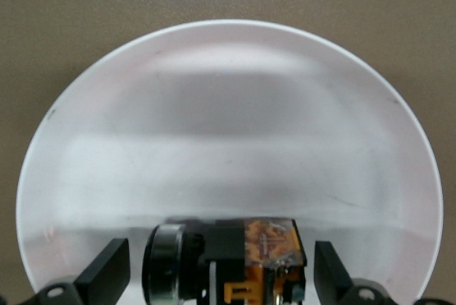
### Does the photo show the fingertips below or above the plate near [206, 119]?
below

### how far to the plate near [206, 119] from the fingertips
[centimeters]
6.9

